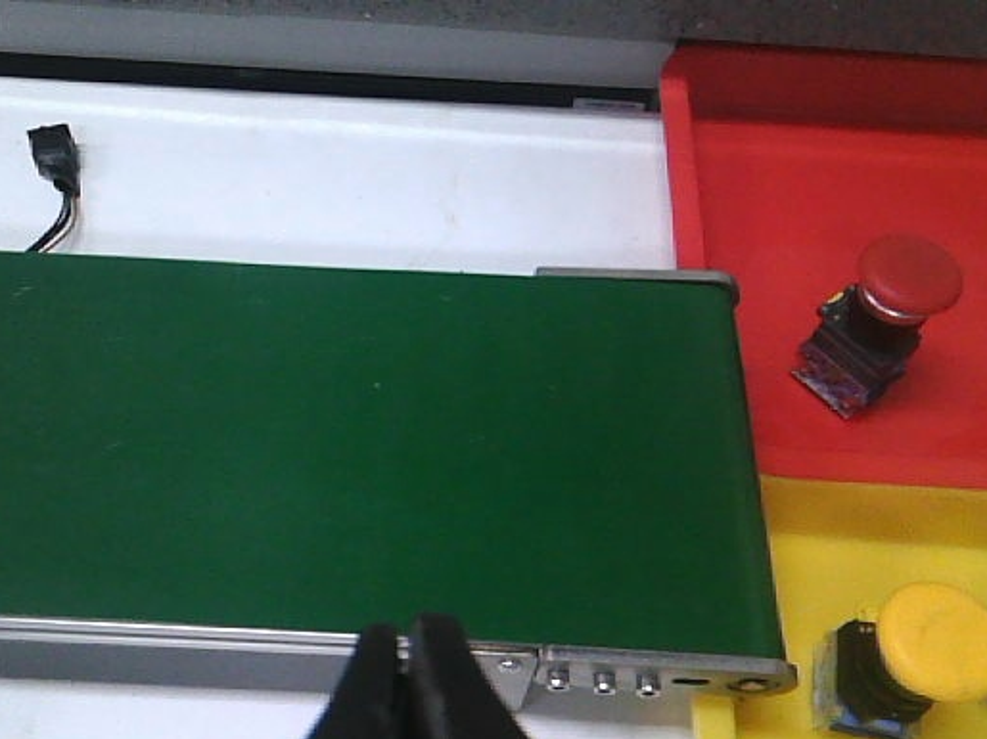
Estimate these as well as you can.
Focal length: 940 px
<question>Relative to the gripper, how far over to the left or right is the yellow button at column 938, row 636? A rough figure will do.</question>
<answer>Around 16 cm to the right.</answer>
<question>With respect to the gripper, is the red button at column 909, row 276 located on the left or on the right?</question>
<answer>Right for the red button at column 909, row 276.</answer>
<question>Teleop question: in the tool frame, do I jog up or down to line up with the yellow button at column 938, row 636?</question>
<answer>Shift down.</answer>
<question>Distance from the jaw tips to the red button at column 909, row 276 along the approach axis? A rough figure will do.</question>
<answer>That'd be 26 cm.</answer>
